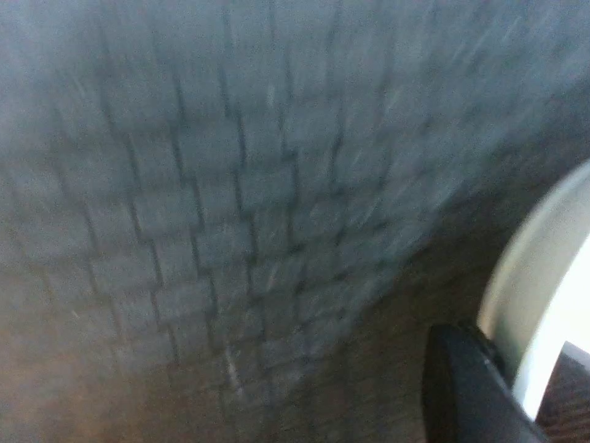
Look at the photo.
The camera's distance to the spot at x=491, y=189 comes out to five inches.
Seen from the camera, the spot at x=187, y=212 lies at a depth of four inches.
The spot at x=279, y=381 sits five inches from the camera.
